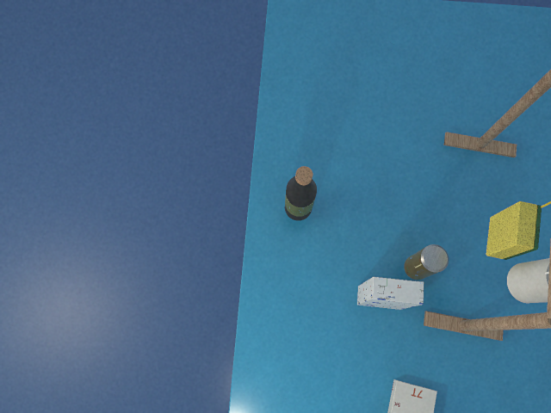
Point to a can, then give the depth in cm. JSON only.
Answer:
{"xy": [426, 261], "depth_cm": 93.5}

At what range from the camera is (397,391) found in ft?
3.210

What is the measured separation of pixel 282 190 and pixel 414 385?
0.484 meters

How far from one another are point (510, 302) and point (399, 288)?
1.049 ft

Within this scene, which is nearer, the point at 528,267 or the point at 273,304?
the point at 528,267

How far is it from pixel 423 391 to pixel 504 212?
39.1 centimetres

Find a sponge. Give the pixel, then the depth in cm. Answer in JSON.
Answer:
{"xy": [514, 231], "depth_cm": 79.1}

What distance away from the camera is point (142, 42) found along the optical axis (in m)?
1.893

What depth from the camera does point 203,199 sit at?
1.737 meters

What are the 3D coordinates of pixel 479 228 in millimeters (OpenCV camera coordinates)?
(446, 48, 1089)

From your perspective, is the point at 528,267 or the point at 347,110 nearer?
the point at 528,267

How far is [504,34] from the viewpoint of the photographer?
1212mm

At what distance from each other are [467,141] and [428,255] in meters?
0.338

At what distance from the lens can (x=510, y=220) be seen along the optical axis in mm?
811

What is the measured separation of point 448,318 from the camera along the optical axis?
3.374 ft

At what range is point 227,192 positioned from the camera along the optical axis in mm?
1743

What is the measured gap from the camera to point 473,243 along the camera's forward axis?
108.1 cm

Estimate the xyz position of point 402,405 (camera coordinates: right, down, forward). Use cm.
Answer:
(24.7, 38.8, 97.2)

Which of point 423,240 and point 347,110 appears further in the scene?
point 347,110
